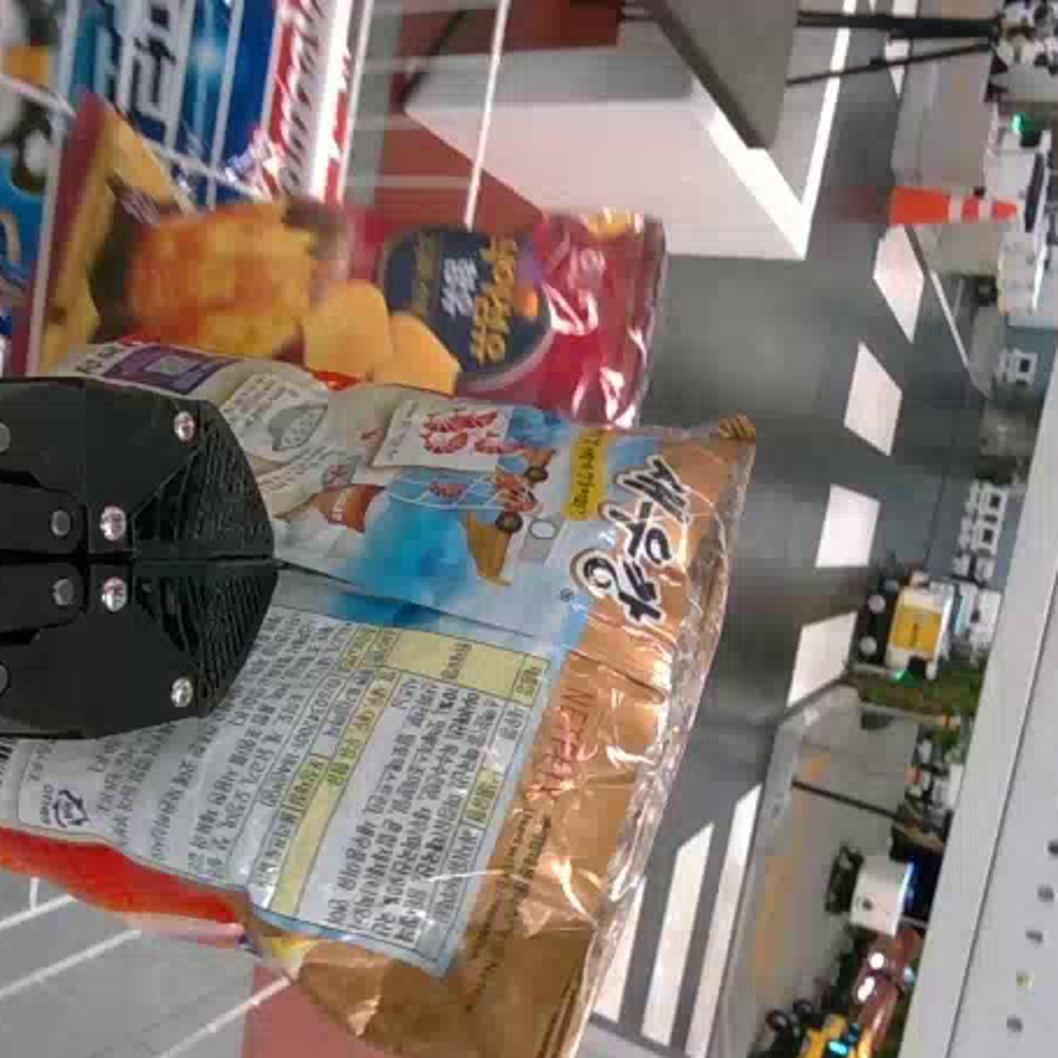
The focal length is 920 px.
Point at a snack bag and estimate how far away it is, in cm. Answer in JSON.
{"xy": [535, 319], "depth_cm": 36.1}
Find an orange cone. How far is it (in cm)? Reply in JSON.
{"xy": [912, 208], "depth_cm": 534.6}
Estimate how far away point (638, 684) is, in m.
0.170
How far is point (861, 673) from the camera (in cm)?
704.5
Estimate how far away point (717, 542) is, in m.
0.198
